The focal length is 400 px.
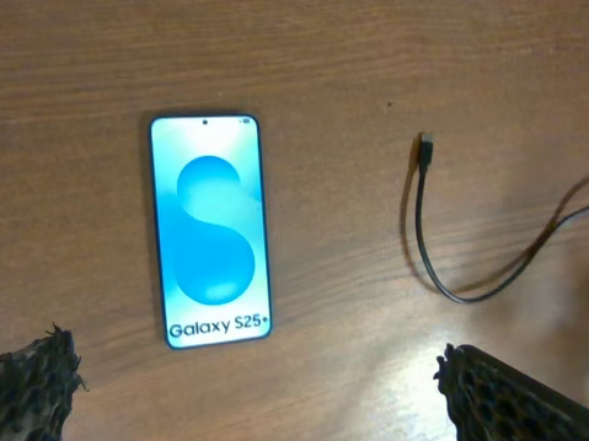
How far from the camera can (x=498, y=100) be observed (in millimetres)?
355

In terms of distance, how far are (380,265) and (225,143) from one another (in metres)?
0.154

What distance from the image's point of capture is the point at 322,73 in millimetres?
304

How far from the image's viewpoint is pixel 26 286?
243 millimetres

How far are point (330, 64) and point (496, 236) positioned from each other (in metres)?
0.204

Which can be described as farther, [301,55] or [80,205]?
[301,55]

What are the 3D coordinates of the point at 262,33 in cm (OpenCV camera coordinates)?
(-2.4, -13.6, 28.9)

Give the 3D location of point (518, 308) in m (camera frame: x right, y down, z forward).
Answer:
(0.197, 0.078, 0.365)

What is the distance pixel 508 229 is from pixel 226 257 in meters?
0.249

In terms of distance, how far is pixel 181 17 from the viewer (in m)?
0.271

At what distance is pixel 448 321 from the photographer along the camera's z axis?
342mm

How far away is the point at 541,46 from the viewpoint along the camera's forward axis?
0.368 meters

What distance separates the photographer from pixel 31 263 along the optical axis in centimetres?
24.4

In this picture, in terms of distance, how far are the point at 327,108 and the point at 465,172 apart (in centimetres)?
13.2

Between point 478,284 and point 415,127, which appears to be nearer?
point 415,127

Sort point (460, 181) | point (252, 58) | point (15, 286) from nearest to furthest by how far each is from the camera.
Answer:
1. point (15, 286)
2. point (252, 58)
3. point (460, 181)

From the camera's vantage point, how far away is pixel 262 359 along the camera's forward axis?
0.293m

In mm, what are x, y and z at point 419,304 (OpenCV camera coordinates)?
(102, 68, 334)

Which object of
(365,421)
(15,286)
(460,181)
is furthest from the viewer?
(460,181)

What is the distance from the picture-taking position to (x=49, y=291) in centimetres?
24.7

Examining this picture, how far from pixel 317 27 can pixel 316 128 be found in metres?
0.076

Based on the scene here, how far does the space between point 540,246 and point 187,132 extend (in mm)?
322
